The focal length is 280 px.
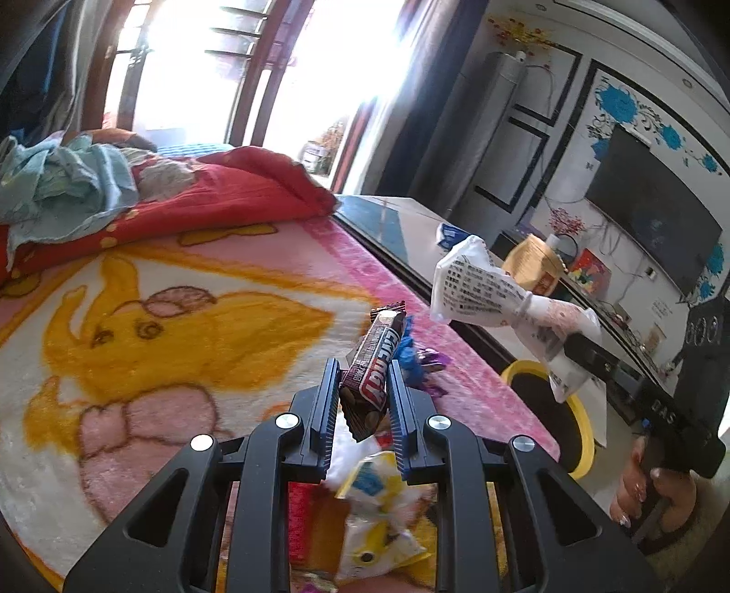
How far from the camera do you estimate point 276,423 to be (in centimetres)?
7.7

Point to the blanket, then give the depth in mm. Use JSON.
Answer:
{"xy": [183, 329], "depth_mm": 231}

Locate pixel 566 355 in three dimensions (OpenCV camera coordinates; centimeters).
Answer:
(14.5, 4.0, 15.9)

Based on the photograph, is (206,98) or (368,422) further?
(206,98)

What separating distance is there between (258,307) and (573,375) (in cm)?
30.4

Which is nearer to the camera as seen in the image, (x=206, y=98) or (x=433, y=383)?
(x=433, y=383)

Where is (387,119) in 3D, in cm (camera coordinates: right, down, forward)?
(15.2, -114.0, 150.7)

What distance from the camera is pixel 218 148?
0.981 metres

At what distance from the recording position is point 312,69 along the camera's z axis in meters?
1.710

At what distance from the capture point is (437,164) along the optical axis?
2044 millimetres

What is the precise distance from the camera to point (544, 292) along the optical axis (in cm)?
70.0

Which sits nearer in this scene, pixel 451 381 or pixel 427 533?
pixel 427 533

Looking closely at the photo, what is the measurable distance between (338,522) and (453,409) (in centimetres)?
17.4

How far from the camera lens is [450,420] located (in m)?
0.081

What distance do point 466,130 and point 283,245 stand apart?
2.097 m

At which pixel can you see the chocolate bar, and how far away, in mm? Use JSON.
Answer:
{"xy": [372, 374], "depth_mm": 114}

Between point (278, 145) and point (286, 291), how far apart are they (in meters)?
2.582

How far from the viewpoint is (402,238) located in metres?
0.977

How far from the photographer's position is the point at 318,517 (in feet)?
0.505
